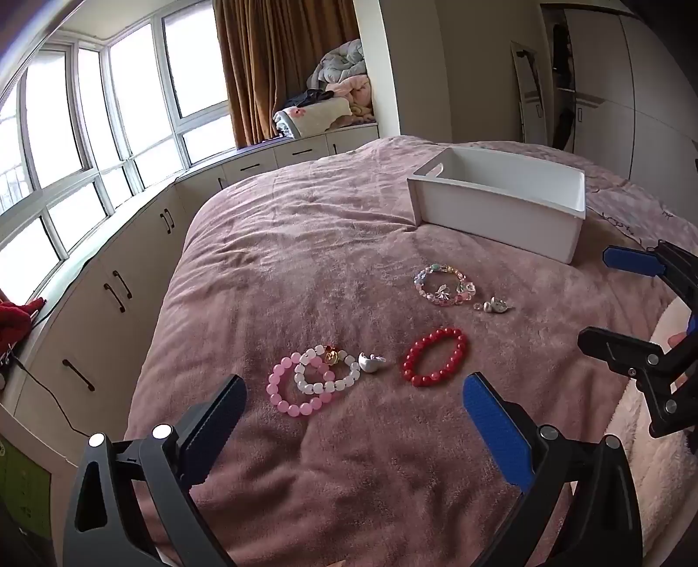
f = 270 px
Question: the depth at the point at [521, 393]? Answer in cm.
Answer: Depth: 20.5cm.

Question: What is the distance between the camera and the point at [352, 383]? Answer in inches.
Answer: Looks like 10.0in.

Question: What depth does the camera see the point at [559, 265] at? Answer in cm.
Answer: It's 30.9cm away.

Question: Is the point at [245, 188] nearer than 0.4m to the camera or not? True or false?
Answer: false

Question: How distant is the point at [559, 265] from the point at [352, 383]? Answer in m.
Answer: Around 0.341m, point to point.

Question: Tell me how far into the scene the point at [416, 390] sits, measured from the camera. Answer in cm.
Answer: Roughly 23.7cm.

